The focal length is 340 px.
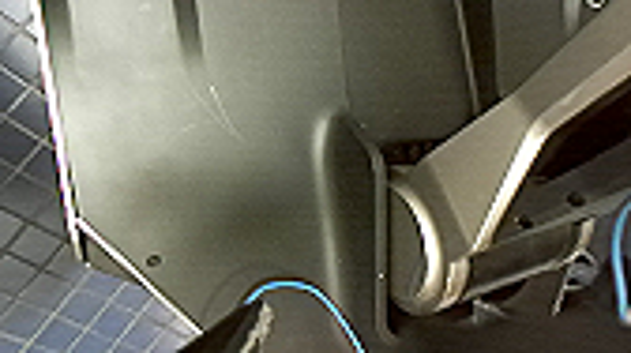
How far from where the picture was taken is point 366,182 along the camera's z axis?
275 millimetres

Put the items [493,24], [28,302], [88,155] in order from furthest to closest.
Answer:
[28,302], [493,24], [88,155]

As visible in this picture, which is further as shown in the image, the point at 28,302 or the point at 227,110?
the point at 28,302

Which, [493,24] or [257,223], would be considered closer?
[257,223]

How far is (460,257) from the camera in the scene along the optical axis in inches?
9.45

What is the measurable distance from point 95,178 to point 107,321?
40.8cm

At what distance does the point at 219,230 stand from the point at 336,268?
0.11 m

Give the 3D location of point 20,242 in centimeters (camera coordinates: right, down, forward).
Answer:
(-40.2, 7.9, 46.3)

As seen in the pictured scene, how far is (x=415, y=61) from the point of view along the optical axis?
0.38 meters

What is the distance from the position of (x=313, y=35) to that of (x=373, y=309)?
0.25 m

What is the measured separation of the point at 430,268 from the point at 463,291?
33 millimetres

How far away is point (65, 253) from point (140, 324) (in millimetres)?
164

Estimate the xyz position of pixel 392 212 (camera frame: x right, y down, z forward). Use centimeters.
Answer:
(6.7, 2.2, 27.6)

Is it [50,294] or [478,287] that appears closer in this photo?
[478,287]

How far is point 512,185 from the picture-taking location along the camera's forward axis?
21.9 cm

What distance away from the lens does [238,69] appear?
269 mm

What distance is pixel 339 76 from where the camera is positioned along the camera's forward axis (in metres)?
0.30

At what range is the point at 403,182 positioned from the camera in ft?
0.89

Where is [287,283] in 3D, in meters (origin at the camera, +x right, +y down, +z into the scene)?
(-0.020, 0.085, 0.291)

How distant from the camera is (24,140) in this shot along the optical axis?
44.4cm

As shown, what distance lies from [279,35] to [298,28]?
2.0cm

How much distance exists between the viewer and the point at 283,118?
11.15 inches

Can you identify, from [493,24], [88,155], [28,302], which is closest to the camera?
[88,155]
